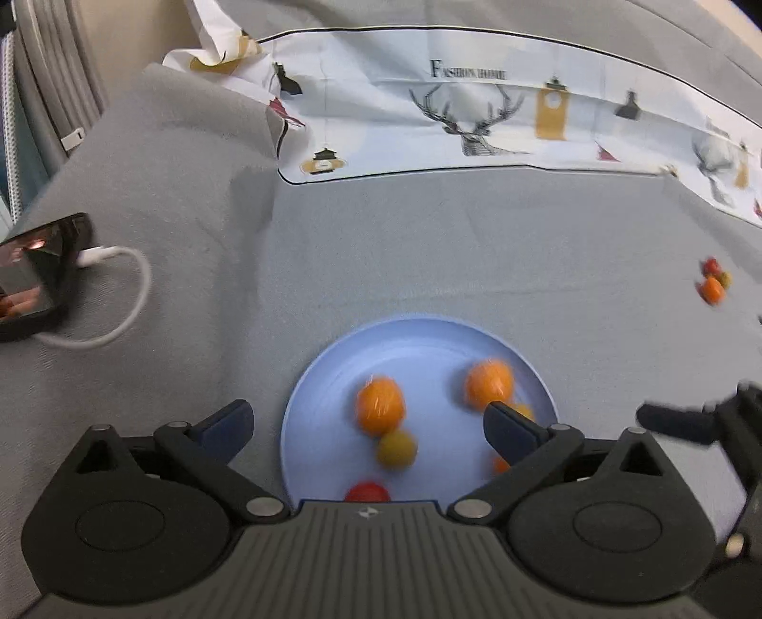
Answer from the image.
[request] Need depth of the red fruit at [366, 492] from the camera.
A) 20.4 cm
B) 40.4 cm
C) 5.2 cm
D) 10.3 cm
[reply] A)
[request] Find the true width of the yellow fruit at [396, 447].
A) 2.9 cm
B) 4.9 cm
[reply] A)
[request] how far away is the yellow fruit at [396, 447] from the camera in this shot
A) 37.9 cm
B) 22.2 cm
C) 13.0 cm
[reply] B)
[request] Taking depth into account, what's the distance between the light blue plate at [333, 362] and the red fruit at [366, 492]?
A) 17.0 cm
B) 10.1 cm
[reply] B)
